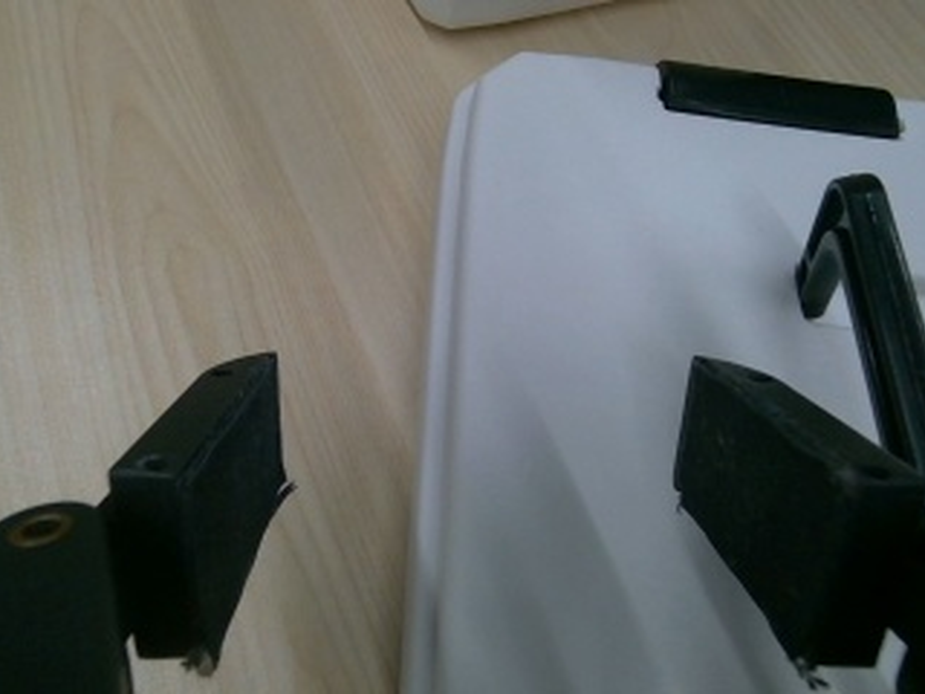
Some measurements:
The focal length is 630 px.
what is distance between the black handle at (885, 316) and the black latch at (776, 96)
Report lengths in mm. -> about 95 mm
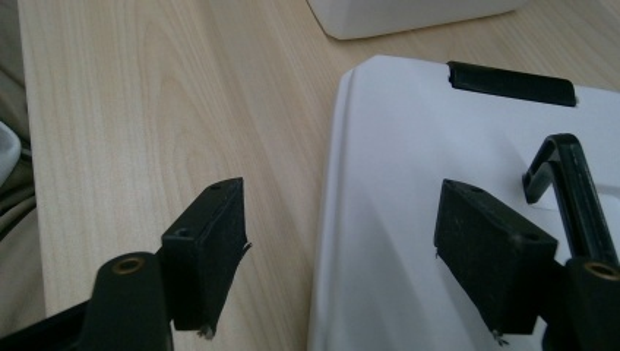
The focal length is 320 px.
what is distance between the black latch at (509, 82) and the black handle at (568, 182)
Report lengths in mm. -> about 83 mm
